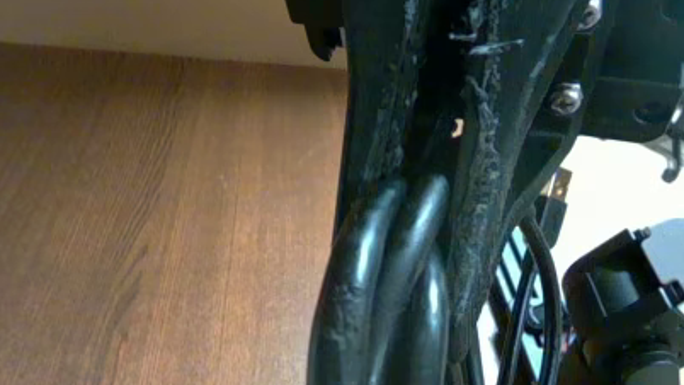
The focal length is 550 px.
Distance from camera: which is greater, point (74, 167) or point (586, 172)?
Point (586, 172) is further away.
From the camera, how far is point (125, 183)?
That's 0.58 m.
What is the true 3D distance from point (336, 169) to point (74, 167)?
The distance is about 0.28 m.
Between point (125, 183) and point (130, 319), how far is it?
Looks like 0.18 m.
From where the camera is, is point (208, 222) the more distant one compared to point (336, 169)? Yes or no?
No.
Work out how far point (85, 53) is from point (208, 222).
Close to 0.38 m.
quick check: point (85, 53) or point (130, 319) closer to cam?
Point (130, 319) is in front.
